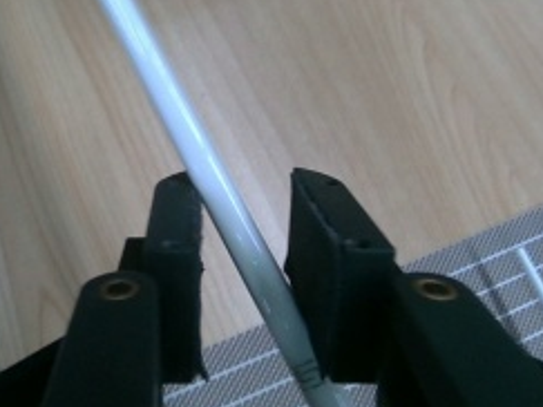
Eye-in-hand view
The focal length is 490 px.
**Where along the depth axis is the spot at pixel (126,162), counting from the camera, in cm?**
22.7 cm.

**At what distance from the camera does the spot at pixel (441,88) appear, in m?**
0.273 m.

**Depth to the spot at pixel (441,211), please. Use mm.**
251 mm.

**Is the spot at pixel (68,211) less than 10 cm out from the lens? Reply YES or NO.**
NO.

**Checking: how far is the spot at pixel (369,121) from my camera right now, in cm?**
25.8 cm.

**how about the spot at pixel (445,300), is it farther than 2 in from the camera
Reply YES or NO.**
YES.

